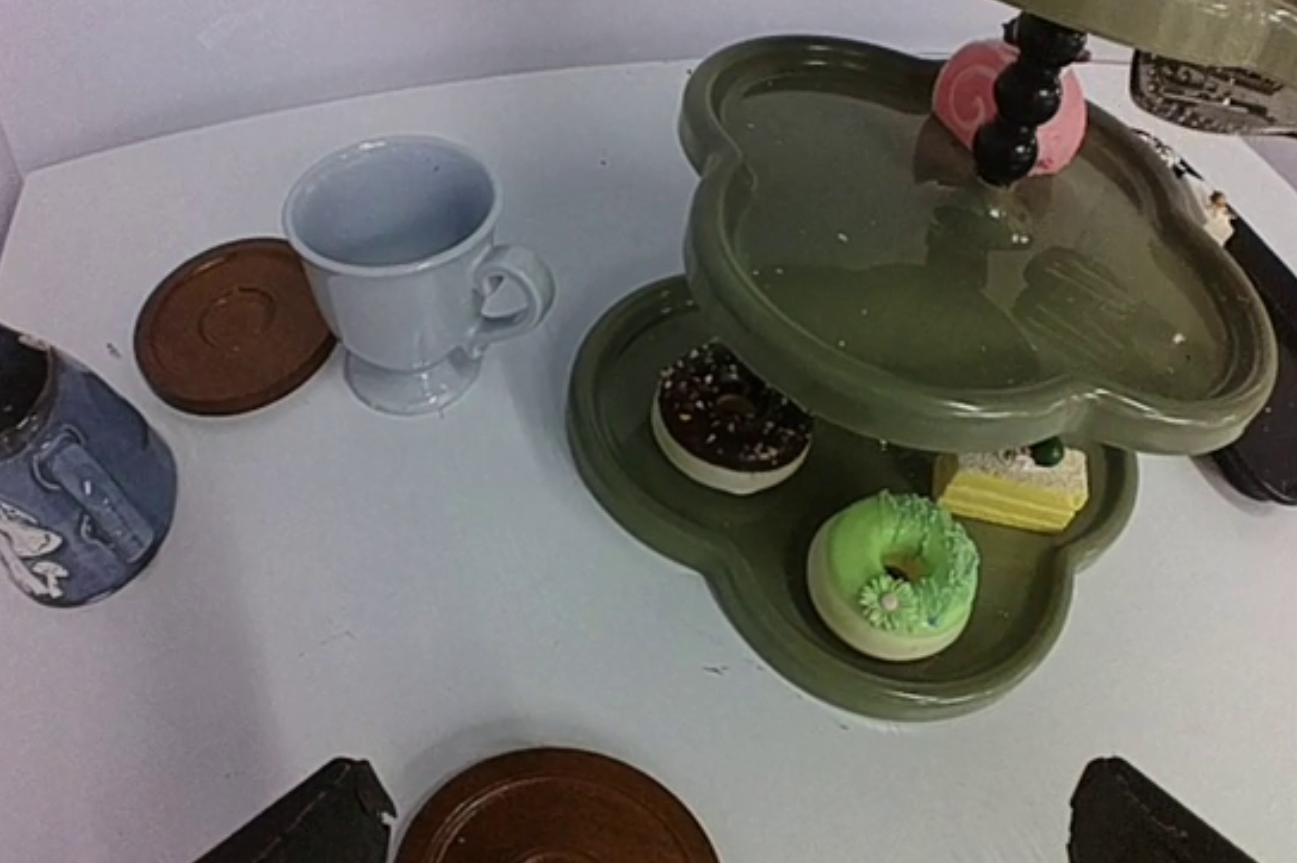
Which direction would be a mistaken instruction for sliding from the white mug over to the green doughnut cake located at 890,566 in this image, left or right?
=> Left.
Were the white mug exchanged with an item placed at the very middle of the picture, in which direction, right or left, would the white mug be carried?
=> Right.
